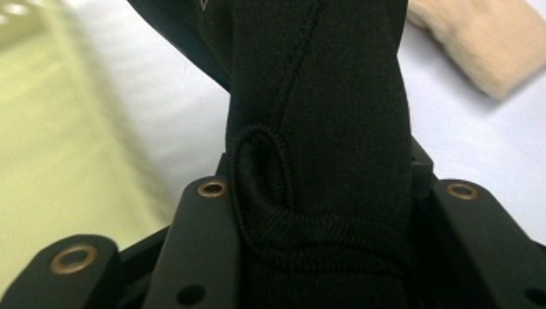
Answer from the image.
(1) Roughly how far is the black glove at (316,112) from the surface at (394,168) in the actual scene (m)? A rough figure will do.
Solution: 0.02 m
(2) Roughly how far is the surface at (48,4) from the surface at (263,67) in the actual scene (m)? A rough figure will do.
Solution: 0.21 m
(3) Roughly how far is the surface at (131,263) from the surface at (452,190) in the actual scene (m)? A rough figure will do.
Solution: 0.07 m
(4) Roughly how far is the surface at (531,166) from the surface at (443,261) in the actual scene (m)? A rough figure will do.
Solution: 0.20 m
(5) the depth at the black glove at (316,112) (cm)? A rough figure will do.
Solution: 7 cm
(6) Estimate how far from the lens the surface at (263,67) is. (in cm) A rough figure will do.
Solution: 7 cm
